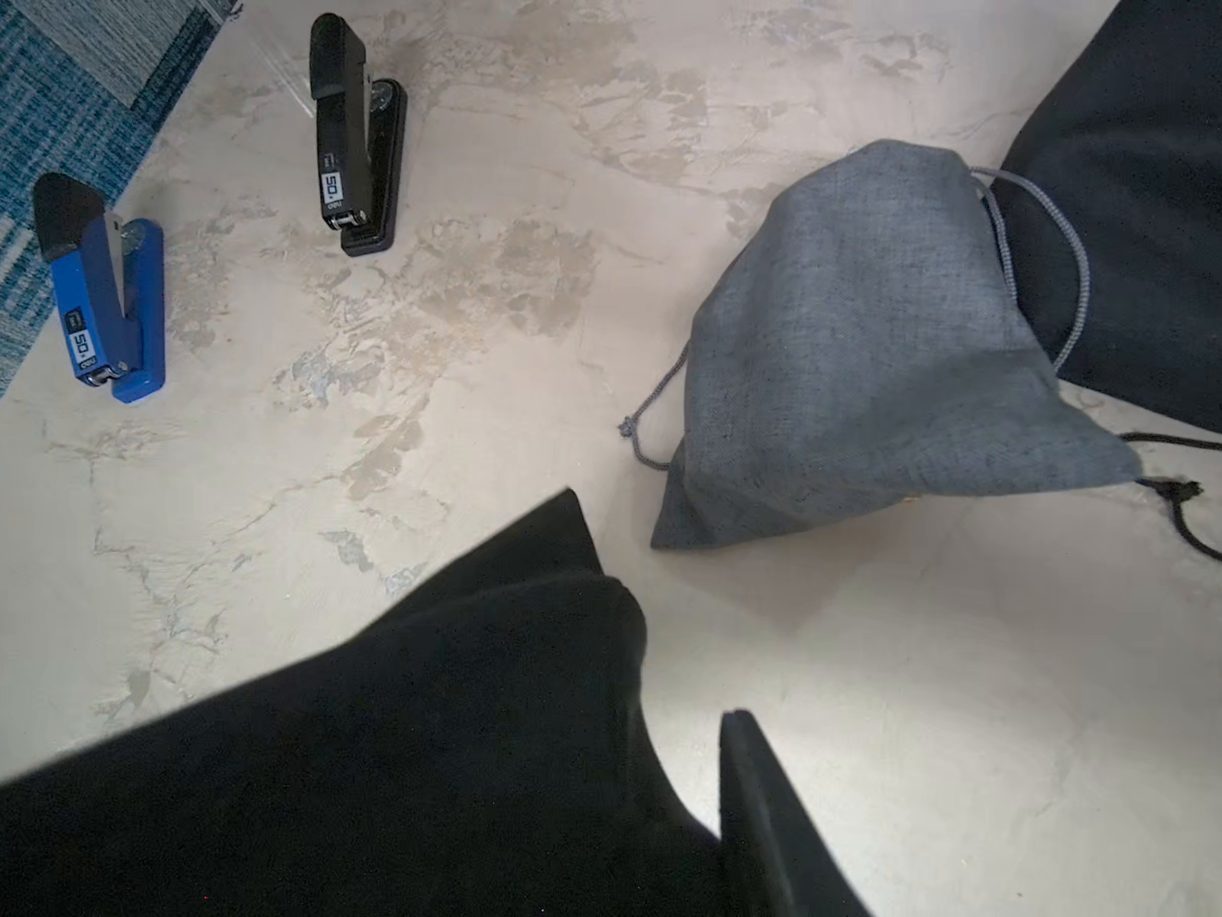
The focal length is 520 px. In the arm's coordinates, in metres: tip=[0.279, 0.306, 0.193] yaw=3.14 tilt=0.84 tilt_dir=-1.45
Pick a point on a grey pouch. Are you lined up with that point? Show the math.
Grey pouch: pixel (874, 387)
Spot straight below the gripper: (710, 696)
Gap right in the picture ≈ 0.079 m
Gap up in the picture ≈ 0.122 m
Picture right, in the arm's axes = (cos(yaw), sin(yaw)) = (cos(3.14), sin(3.14)) = (-1.000, 0.002)
Picture up, in the arm's axes = (-sin(yaw), cos(yaw)) = (-0.002, -1.000)
Move = gap right · picture right + gap up · picture up = 0.079 · (-1.000, 0.002) + 0.122 · (-0.002, -1.000) = (-0.079, -0.122) m
Goal = tip + move = (0.279, 0.306) + (-0.079, -0.122) = (0.200, 0.184) m
Length of the move = √((-0.079)² + (-0.122)²) = 0.145 m
Lined up (within 0.02 m)? 0.145 ≥ 0.02, so no
